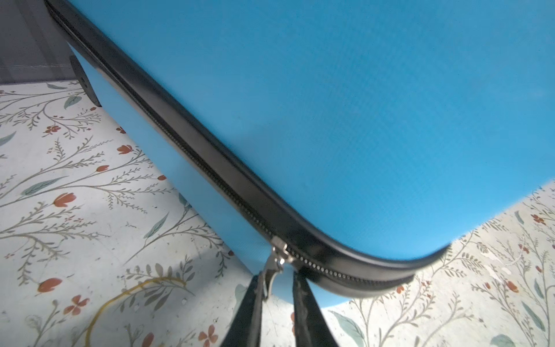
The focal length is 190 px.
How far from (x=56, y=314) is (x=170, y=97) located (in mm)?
159

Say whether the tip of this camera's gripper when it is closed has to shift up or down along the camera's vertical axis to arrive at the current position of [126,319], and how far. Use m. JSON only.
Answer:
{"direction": "down", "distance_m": 0.043}

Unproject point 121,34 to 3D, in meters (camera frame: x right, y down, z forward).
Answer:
(-0.081, -0.068, 0.100)

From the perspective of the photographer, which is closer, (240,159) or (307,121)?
(307,121)

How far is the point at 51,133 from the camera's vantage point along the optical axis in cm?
22.7

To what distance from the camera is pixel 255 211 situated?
0.266ft

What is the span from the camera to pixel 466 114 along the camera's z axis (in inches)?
1.58

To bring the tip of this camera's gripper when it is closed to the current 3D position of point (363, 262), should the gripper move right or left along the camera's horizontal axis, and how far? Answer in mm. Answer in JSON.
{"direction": "right", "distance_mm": 30}

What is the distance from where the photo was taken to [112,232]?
0.557ft

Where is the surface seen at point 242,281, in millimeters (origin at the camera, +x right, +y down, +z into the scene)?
(-30, 85, 164)

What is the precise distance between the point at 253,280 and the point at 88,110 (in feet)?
1.088

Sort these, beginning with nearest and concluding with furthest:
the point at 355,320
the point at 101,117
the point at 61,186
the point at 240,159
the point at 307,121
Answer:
the point at 307,121 → the point at 240,159 → the point at 355,320 → the point at 61,186 → the point at 101,117

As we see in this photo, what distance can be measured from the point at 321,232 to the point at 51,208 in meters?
0.241

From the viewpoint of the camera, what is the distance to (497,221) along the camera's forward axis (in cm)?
28.1

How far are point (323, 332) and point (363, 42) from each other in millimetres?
75

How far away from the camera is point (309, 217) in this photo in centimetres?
7.1

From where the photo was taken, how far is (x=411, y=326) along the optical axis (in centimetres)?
16.7

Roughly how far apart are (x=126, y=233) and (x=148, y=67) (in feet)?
0.466

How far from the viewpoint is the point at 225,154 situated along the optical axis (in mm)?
80

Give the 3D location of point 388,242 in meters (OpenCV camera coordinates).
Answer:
(0.037, 0.022, 0.065)

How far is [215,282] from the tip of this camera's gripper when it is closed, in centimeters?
8.9

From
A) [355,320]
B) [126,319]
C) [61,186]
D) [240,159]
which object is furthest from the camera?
[61,186]

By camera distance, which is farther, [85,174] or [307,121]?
[85,174]

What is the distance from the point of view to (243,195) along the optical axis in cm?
8.1

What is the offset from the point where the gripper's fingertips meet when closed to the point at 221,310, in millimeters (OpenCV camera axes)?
(-42, 47, 54)

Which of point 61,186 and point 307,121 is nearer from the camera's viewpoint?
point 307,121

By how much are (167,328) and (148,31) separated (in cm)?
16.8
